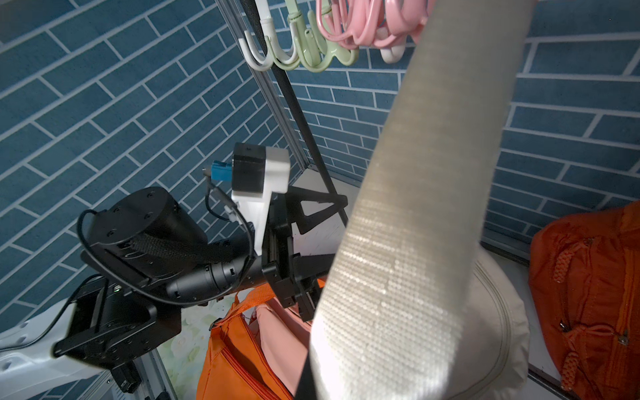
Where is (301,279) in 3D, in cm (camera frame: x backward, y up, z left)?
(-21.3, -6.4, 2.1)

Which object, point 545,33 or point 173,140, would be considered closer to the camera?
point 545,33

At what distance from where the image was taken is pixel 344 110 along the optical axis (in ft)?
1.877

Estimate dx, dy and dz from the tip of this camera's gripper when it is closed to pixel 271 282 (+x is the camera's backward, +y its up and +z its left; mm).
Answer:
(-116, -15, 49)

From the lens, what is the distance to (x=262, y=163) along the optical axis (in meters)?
0.174

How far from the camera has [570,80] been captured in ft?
0.930

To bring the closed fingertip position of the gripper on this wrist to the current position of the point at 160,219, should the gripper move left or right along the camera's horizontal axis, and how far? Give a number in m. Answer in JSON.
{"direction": "left", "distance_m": 0.128}

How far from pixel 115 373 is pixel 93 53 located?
2.291 feet

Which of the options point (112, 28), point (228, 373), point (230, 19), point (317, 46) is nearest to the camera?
point (317, 46)

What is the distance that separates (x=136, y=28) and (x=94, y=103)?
0.537ft

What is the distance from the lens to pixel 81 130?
446 millimetres

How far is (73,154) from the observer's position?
0.448 m

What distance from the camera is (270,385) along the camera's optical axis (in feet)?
1.289

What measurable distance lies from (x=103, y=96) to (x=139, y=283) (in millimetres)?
469

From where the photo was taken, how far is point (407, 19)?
0.499 ft

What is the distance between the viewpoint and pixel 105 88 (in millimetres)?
451

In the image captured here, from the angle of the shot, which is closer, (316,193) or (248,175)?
(248,175)

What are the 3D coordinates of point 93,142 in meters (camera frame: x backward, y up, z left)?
(-0.464, 0.125, 0.474)

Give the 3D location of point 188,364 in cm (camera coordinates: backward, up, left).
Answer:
(-57.2, -37.4, 34.4)

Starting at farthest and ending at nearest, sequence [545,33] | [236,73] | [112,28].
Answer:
[236,73] → [112,28] → [545,33]

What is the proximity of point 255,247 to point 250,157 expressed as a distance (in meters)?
0.080

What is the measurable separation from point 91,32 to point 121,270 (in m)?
0.489

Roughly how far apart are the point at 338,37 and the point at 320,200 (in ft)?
0.477

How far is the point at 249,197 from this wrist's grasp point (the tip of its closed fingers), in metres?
0.119

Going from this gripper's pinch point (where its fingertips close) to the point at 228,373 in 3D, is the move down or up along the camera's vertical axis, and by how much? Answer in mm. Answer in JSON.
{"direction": "down", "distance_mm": 225}

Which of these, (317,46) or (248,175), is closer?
(248,175)

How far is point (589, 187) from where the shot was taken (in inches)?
13.93
